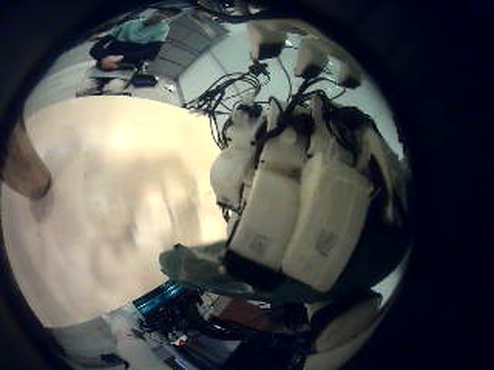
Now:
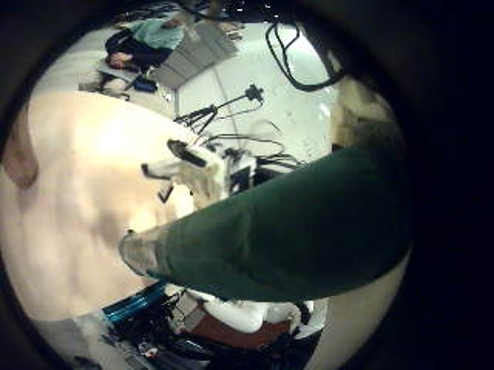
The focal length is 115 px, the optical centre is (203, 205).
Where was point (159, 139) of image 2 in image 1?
[172, 125]
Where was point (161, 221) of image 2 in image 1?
[184, 207]
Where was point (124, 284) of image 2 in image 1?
[152, 273]
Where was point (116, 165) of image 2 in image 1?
[131, 157]
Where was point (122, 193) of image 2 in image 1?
[142, 183]
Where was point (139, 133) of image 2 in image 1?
[149, 123]
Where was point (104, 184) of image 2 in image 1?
[122, 177]
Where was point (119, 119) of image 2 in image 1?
[126, 113]
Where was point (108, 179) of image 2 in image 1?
[126, 172]
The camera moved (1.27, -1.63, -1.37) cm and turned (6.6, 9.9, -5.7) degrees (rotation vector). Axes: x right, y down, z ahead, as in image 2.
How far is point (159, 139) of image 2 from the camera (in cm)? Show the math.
In image 1: (172, 125)
Lens distortion: too large to triangulate
Depth by eye ≈ 47.9 cm
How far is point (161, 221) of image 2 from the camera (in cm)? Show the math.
In image 1: (184, 207)
Lens distortion: small
Corrected for the turn = (184, 207) rotated by (-6.6, -9.9, 5.7) degrees = (162, 218)
Disparity in y = 218 - 221 = -3 px, too small to triangulate
Depth by eye ≈ 45.3 cm
